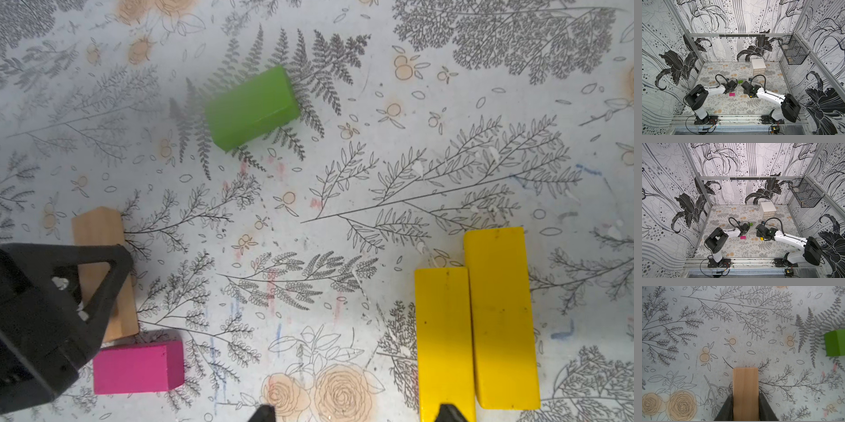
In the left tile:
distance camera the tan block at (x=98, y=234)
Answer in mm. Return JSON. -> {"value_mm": 217}
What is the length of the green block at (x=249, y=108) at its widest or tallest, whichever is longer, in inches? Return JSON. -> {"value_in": 2.5}
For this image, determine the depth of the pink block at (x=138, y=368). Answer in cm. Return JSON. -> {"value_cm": 19.9}
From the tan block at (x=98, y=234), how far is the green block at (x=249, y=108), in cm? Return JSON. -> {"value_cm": 14.2}
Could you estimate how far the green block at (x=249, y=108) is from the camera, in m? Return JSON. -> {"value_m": 0.199}
